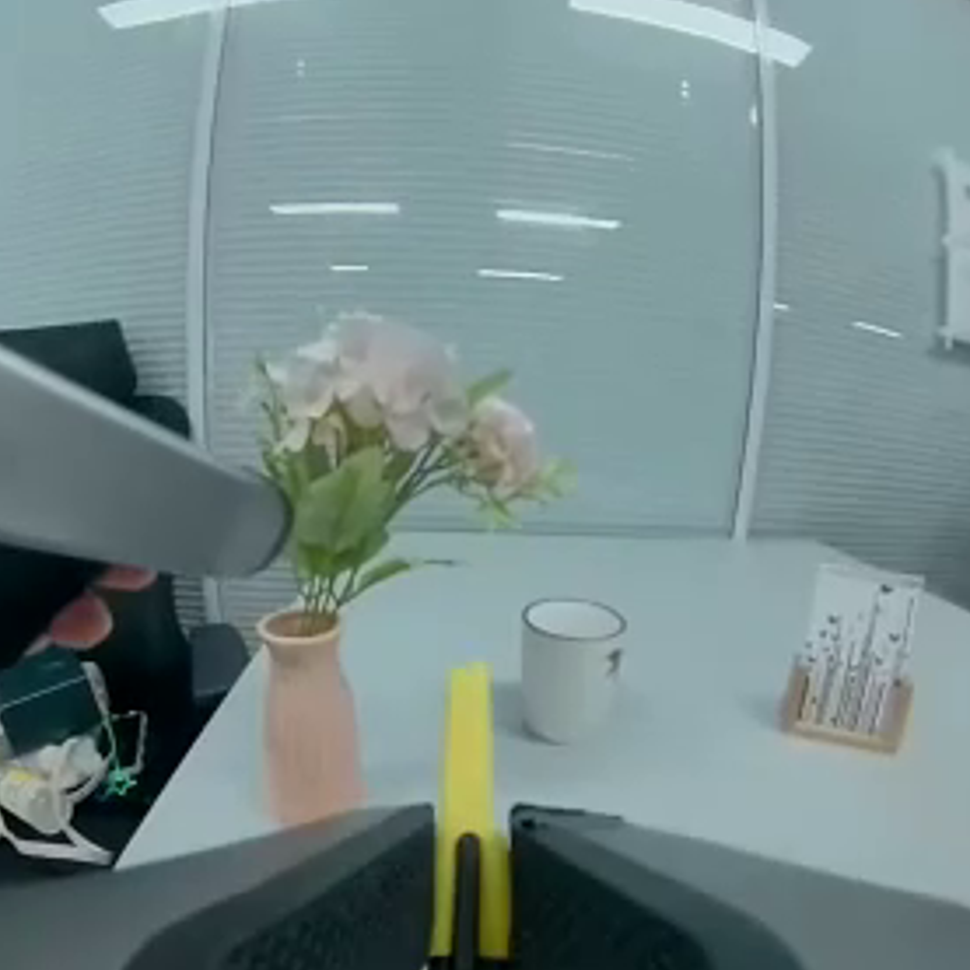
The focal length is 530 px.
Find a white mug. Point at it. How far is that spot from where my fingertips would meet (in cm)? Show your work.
Where the fingertips would meet: at (432, 797), depth ≈ 10.7 cm
White mug: at (572, 642), depth ≈ 35.8 cm
Ahead = object depth - fingertip depth = 35.8 - 10.7 = 25.1 cm
Right of the fingertips ≈ 8.1 cm
Down from the fingertips ≈ 1.2 cm
Total distance = sqrt(ahead^2 + right^2 + down^2) = sqrt(25.1^2 + 8.1^2 + 1.2^2) = 26.4 cm
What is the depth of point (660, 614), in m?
0.66
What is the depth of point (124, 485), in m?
0.09
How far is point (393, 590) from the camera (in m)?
0.72
